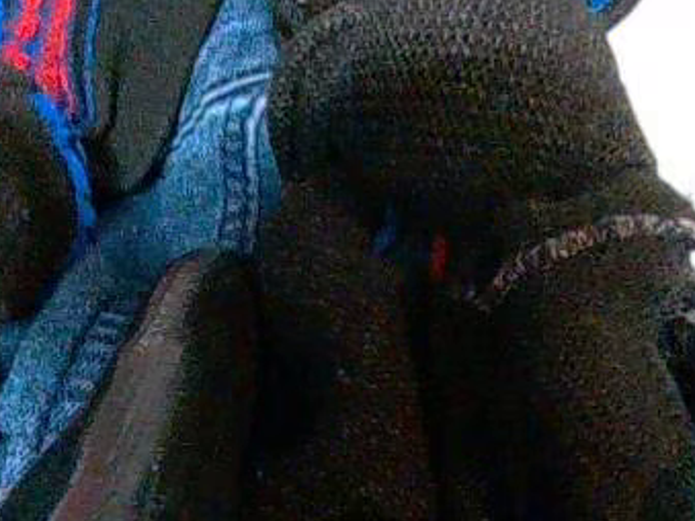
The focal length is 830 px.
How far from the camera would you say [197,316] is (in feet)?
0.263

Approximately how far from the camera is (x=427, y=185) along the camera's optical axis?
80mm

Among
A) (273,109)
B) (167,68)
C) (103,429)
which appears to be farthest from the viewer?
(167,68)

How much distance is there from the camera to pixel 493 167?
0.075 meters

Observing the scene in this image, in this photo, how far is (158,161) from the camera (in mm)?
127

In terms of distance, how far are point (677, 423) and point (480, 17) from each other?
39 millimetres

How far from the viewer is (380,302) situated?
81 millimetres

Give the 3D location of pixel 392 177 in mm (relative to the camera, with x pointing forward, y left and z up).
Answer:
(82, -4, 8)

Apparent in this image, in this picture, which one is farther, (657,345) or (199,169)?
(199,169)

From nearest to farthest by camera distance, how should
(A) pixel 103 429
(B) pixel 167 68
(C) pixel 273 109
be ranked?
(A) pixel 103 429, (C) pixel 273 109, (B) pixel 167 68

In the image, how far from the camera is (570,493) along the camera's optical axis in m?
0.066

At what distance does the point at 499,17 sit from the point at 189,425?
0.044 metres

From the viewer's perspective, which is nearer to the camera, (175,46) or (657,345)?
(657,345)

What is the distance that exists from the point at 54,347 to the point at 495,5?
66mm

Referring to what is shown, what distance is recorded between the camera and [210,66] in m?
0.130

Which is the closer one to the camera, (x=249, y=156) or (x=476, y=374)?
(x=476, y=374)

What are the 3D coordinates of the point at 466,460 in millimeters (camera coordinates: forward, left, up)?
(76, -11, -18)

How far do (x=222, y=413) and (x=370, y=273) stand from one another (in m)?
0.021

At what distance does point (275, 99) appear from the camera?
95 millimetres

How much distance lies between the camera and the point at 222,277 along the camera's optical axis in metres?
0.087

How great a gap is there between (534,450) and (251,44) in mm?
81

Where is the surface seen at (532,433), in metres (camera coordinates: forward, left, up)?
(0.069, -0.015, -0.014)

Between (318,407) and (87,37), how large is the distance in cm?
9.0
